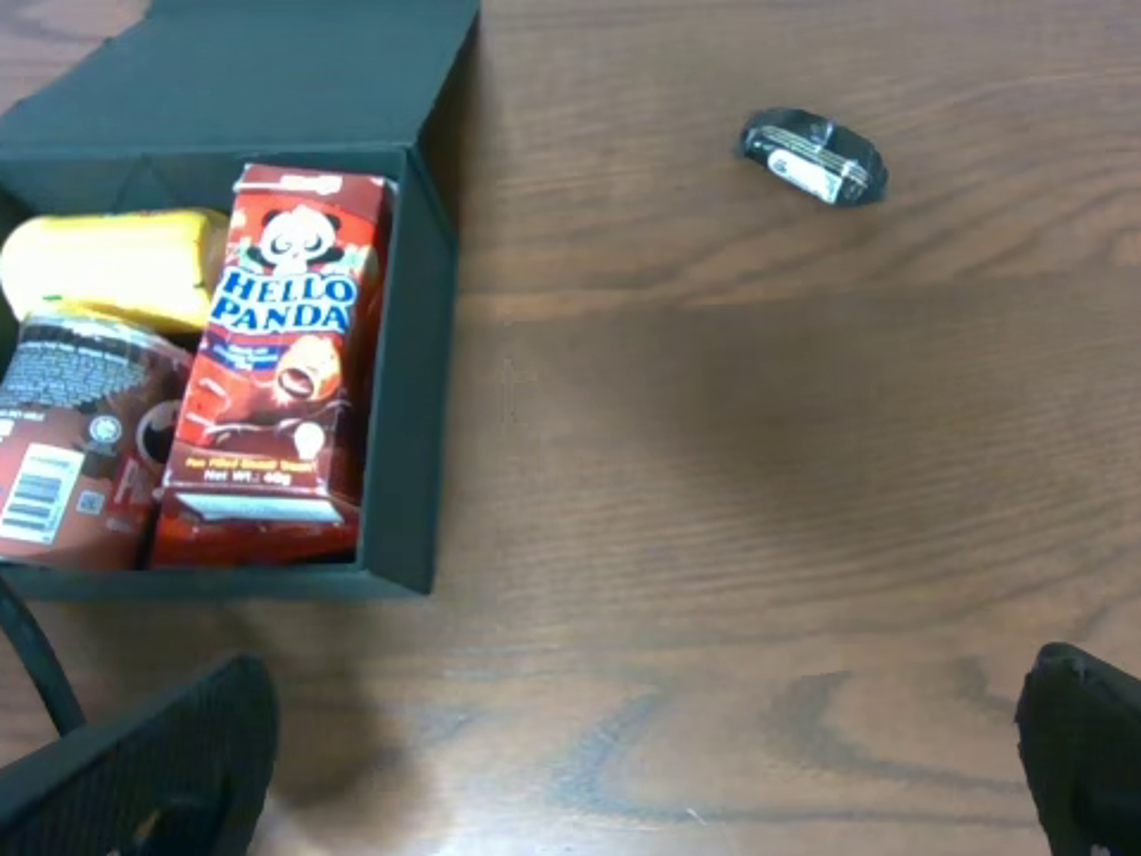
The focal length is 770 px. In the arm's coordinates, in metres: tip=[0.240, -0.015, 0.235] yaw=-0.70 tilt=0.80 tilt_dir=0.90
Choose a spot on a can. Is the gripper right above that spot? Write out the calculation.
Can: pixel (55, 498)
Where the gripper would land: (655, 718)
Error right in the image ≈ -0.231 m
Error up in the image ≈ 0.075 m
Image right, in the arm's axes = (cos(yaw), sin(yaw)) = (cos(-0.70), sin(-0.70)) = (0.765, -0.644)
Image up, in the arm's axes = (-sin(yaw), cos(yaw)) = (0.644, 0.765)
Move = error right * image right + error up * image up = -0.231 * (0.765, -0.644) + 0.075 * (0.644, 0.765) = (-0.128, 0.206) m
Target = tip + move = (0.240, -0.015) + (-0.128, 0.206) = (0.112, 0.191) m
Length of the move = sqrt((-0.128)^2 + 0.206^2) = 0.243 m
Lined up (within 0.02 m)? 0.243 >= 0.02, so no
